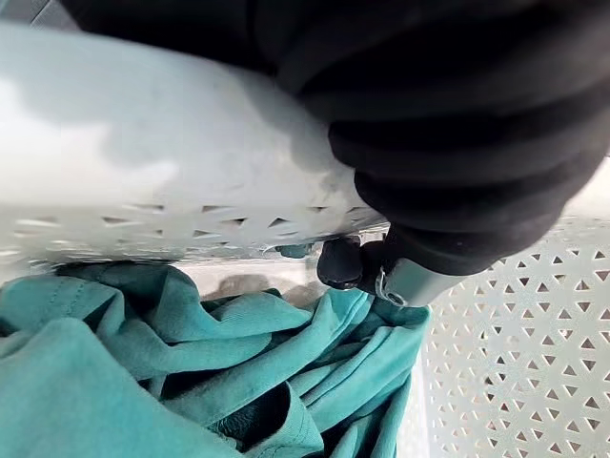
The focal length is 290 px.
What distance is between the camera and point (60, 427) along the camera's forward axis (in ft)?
0.288

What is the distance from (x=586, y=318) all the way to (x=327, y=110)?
199 mm

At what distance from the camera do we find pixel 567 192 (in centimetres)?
6.1

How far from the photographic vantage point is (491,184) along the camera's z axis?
2.36 inches

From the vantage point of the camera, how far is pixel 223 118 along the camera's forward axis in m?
0.062

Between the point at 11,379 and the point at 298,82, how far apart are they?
0.119 m

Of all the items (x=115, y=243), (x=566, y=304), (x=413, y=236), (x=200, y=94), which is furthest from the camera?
(x=566, y=304)

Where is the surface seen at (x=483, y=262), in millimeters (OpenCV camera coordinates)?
(48, 7, 81)

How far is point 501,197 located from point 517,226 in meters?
0.013

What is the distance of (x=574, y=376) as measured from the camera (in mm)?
168

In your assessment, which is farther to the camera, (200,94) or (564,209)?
(564,209)

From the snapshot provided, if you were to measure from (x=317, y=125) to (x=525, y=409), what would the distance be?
9.02 inches

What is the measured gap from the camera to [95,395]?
99mm

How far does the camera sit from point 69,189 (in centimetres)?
5.9

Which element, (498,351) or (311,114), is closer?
(311,114)

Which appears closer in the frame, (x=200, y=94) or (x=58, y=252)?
(x=200, y=94)

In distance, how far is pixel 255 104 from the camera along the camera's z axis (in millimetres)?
63

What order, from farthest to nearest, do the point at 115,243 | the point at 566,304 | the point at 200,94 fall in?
the point at 566,304 → the point at 115,243 → the point at 200,94

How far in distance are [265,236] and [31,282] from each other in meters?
0.098

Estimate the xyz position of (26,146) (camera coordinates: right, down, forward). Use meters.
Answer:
(-0.051, -0.016, 0.051)

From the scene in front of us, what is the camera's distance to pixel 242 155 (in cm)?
6.7

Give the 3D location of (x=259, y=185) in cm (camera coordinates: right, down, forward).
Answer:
(-1.3, -1.3, 7.3)
